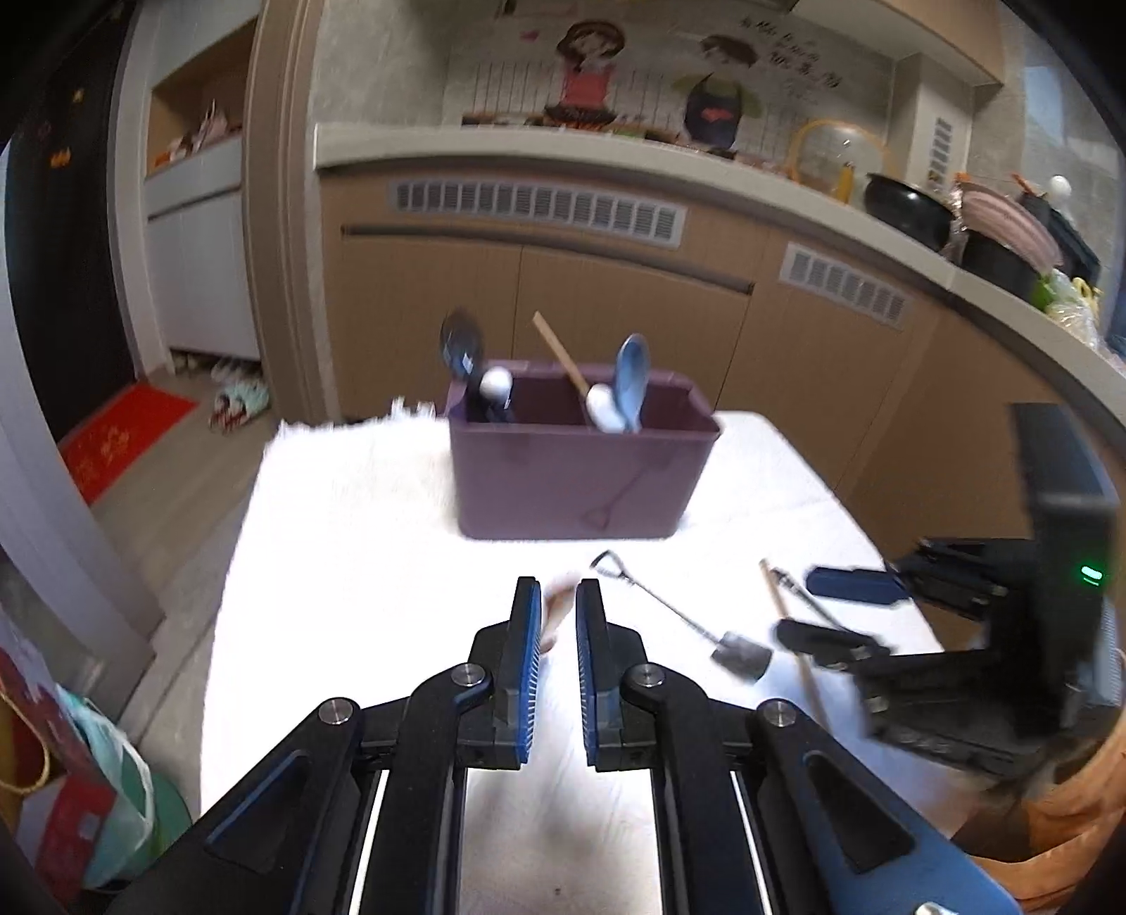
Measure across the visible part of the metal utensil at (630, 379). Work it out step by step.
Actual size ≈ 6.5 cm
Endpoints: (624, 419), (638, 334)
Size in the image = sqrt((638 - 624)^2 + (419 - 334)^2) = 86 px
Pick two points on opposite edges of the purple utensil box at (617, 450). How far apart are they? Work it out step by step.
Actual size ≈ 17.8 cm
Endpoints: (451, 450), (710, 450)
Size in the image = 710 - 451 = 259 px
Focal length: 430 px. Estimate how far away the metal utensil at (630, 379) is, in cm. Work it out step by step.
Distance from the camera = focal length * actual size / size in the image = 430 * 6.5 / 86 = 32.5 cm
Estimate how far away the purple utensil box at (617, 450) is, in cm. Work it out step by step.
Distance from the camera = focal length * actual size / size in the image = 430 * 17.8 / 259 = 29.6 cm
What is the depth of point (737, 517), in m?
0.382
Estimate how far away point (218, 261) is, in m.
1.032
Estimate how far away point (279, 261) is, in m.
0.720
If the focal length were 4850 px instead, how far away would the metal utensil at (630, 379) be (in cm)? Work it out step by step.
Distance from the camera = focal length * actual size / size in the image = 4850 * 6.5 / 86 = 366.6 cm
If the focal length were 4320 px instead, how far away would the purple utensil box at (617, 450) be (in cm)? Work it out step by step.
Distance from the camera = focal length * actual size / size in the image = 4320 * 17.8 / 259 = 296.9 cm
